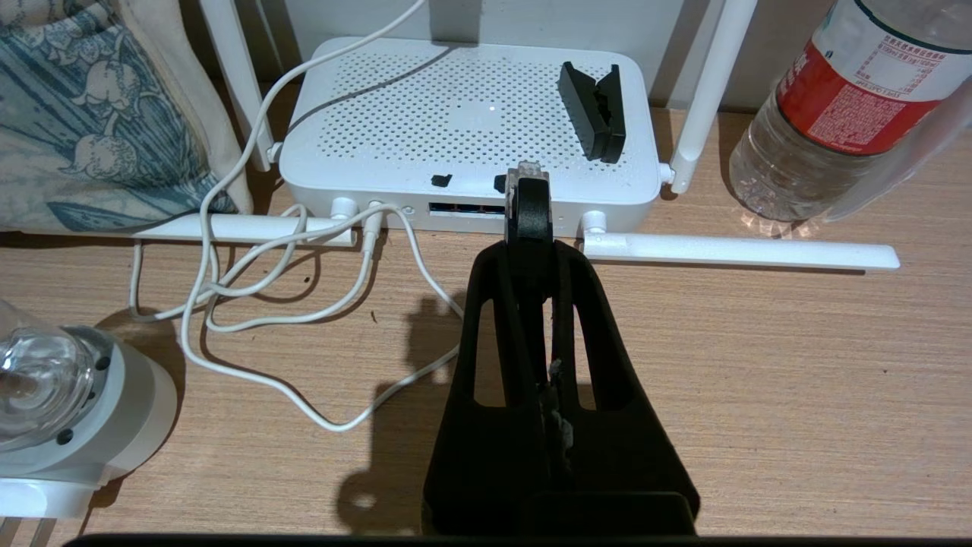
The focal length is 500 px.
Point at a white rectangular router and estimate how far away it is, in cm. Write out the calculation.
Location: (420, 109)
Edge pixels: (290, 126), (656, 149)
Size in the image = √((656 - 290)² + (149 - 126)²) = 367 px
Real size ≈ 19.7 cm
Depth = focal length × real size / size in the image = 500 × 19.7 / 367 = 26.8 cm
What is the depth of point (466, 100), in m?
0.276
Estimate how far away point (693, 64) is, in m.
0.307
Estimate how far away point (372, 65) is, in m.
0.287
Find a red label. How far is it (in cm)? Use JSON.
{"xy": [852, 120], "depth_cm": 22.2}
